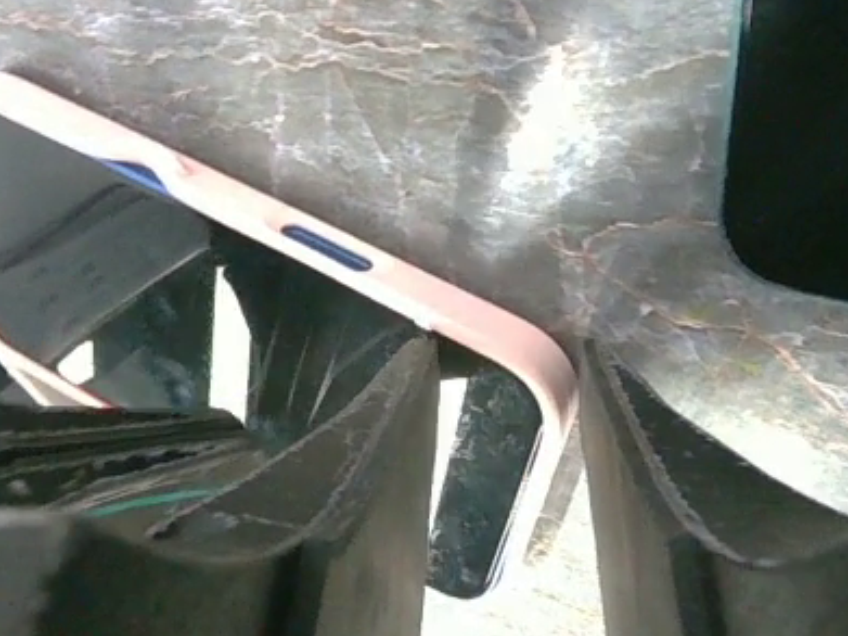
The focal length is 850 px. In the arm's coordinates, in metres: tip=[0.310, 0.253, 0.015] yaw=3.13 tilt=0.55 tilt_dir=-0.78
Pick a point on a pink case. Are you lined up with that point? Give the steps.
Pink case: pixel (428, 300)
Going straight down, the gripper lands at: (511, 361)
Error right in the image ≈ -0.018 m
Error up in the image ≈ 0.007 m
Image right, in the arm's axes = (cos(yaw), sin(yaw)) = (cos(3.13), sin(3.13)) = (-1.000, 0.012)
Image up, in the arm's axes = (-sin(yaw), cos(yaw)) = (-0.012, -1.000)
Move = error right × image right + error up × image up = -0.018 × (-1.000, 0.012) + 0.007 × (-0.012, -1.000) = (0.018, -0.007) m
Target = tip + move = (0.310, 0.253) + (0.018, -0.007) = (0.328, 0.246) m
Distance to move = √(0.018² + (-0.007)²) = 0.019 m
Lined up (within 0.02 m)? 0.019 < 0.02, so yes
